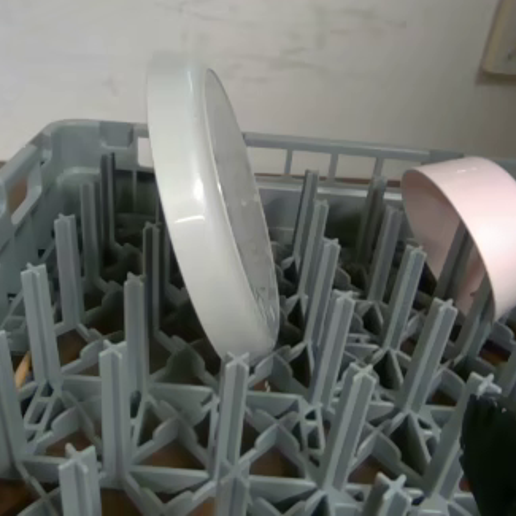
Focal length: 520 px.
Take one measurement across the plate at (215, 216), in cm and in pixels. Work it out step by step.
Physical size ≈ 15.0 cm
Opposite edges: (174, 54), (248, 353)
Size in the image = √((248 − 174)² + (353 − 54)²) = 308 px
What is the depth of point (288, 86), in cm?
58.3
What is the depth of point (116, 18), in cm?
54.0
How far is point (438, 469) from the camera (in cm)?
24.8
